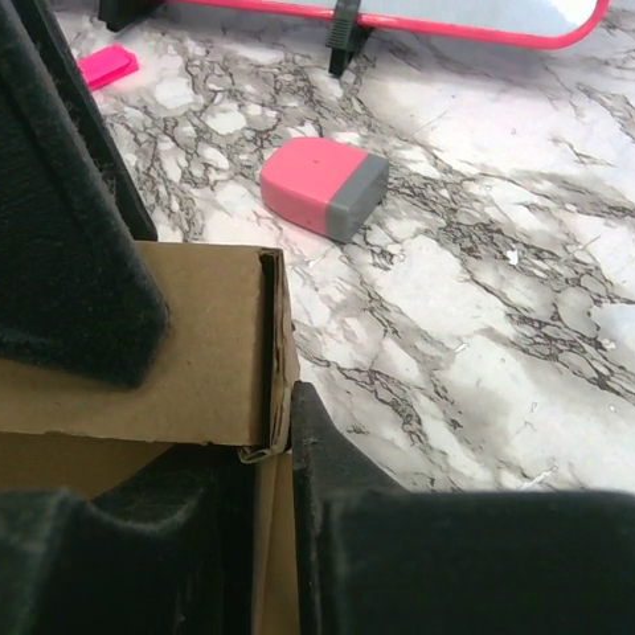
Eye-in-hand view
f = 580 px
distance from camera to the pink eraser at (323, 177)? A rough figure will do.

Somewhere near 26 cm.

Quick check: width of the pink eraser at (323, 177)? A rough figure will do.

About 6 cm, judging by the image.

